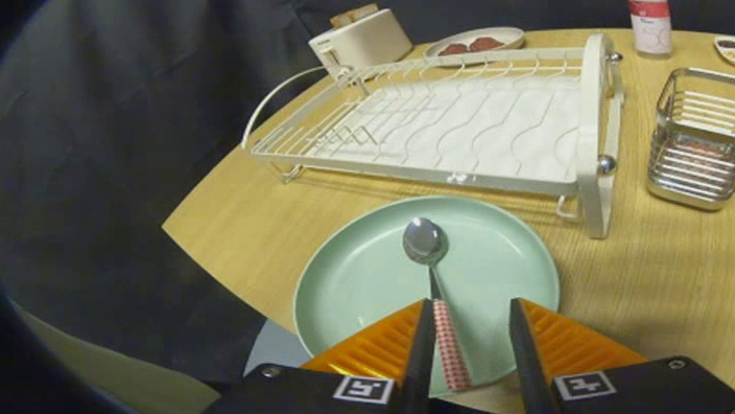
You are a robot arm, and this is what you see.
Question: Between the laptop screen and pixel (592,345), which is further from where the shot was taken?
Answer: can't see any laptop screen

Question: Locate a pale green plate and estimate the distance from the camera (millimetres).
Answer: (365,280), 258 millimeters

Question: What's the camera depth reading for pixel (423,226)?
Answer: around 243 millimeters

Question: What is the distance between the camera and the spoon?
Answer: around 234 millimeters

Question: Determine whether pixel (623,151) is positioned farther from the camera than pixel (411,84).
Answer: no

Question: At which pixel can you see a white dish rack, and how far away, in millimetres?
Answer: (448,118), 378 millimeters

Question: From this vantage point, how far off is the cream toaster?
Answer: around 608 millimeters

